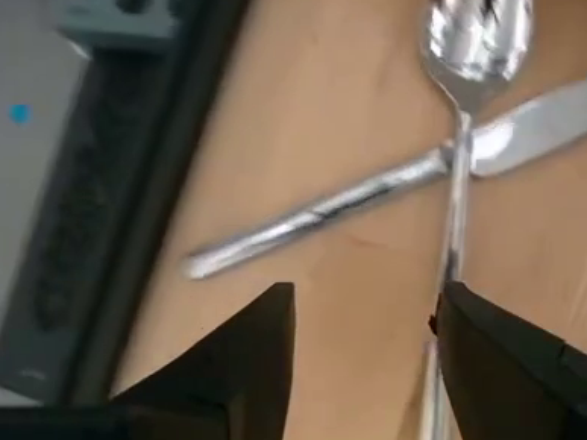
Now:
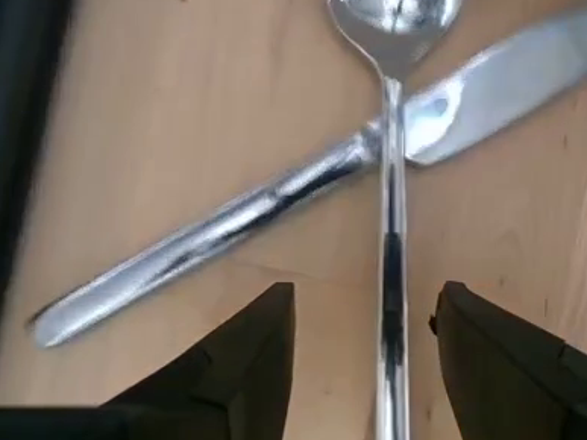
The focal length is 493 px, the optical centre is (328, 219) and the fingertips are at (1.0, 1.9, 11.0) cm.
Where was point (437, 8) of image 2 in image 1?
[502, 66]
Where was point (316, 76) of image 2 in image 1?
[408, 105]
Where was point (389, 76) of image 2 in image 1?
[463, 110]
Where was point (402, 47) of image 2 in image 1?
[475, 90]
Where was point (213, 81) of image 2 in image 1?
[331, 102]
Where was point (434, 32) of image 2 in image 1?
[499, 82]
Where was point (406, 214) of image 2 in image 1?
[466, 212]
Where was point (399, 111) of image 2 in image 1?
[468, 136]
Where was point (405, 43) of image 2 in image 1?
[477, 88]
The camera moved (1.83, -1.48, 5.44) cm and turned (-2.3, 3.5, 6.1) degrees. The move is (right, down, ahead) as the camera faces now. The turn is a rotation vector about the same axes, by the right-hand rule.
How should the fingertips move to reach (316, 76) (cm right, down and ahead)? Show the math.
Match in image 1: (408, 105)
Lens distortion: small
With the camera's turn undone = (408, 105) rotated by (2.3, -3.5, -6.1) degrees = (364, 79)
Shift in x = 364 - 316 = 48 px
Pixels from centre = 364 - 328 = 36 px
Depth = (focal length · move right - pixels from centre · move ahead) / shift = (493 · 1.83 - 36 · 5.44) / 48 = (902.19 - 195.84) / 48 = 706.35 / 48 = 14.7 cm
Right of the camera = (x - centre x) · depth / focal length = (316 - 328) · 14.7 / 493 = -0.4 cm
Down from the camera = (y - centre y) · depth / focal length = (76 - 219) · 14.7 / 493 = -4.3 cm
From the fingertips = (right, down, depth) - fingertips = (-0.4, -4.3, 14.7) - (1.0, 1.9, 11.0) = (-1.4, -6.2, 3.7) cm
Would closing now pinch that exact spot? no
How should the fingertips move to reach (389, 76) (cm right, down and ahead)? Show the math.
Match in image 1: (463, 110)
Lens distortion: small
With the camera's turn undone = (463, 110) rotated by (2.3, -3.5, -6.1) degrees = (419, 79)
Shift in x = 419 - 389 = 30 px
Pixels from centre = 419 - 328 = 91 px
Depth = (focal length · move right - pixels from centre · move ahead) / shift = (493 · 1.83 - 91 · 5.44) / 30 = (902.19 - 495.04) / 30 = 407.15 / 30 = 13.6 cm
Right of the camera = (x - centre x) · depth / focal length = (389 - 328) · 13.6 / 493 = 1.7 cm
Down from the camera = (y - centre y) · depth / focal length = (76 - 219) · 13.6 / 493 = -3.9 cm
From the fingertips = (right, down, depth) - fingertips = (1.7, -3.9, 13.6) - (1.0, 1.9, 11.0) = (0.7, -5.8, 2.6) cm
Would closing now pinch that exact spot? no
